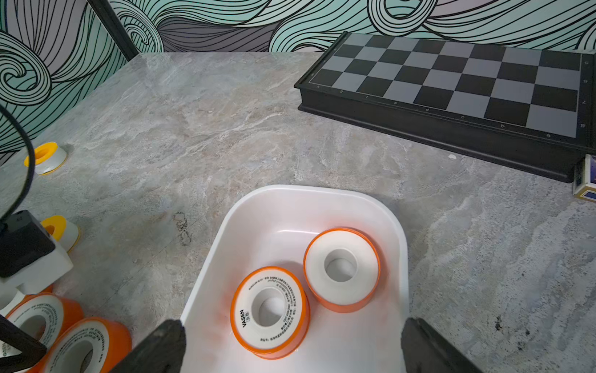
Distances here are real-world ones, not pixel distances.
The estimated distance from the spot at (147, 13) to the spot at (478, 164) is 31 inches.
The estimated distance from the spot at (33, 308) to the spot at (123, 274) is 4 inches.
The estimated distance from the spot at (301, 104) to the spot at (335, 304) is 12 inches.
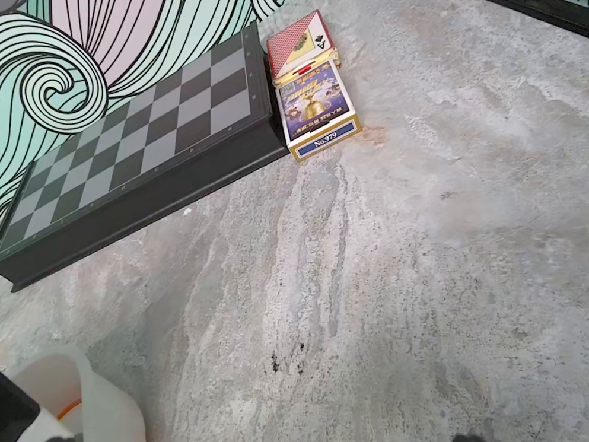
The estimated distance from the spot at (376, 189) to the spot at (173, 126) is 9 inches.
The estimated distance from the spot at (501, 312) to the spot at (281, 242) is 6 inches.
The estimated distance from the spot at (186, 218) to the spot at (181, 320) is 4 inches.
